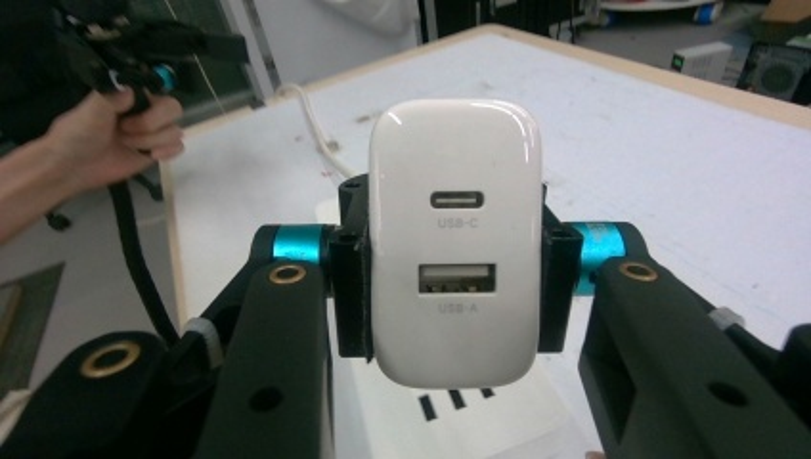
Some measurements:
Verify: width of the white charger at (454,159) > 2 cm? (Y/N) Y
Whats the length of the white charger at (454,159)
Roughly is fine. 6 cm
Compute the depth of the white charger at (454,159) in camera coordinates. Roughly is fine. 8 cm
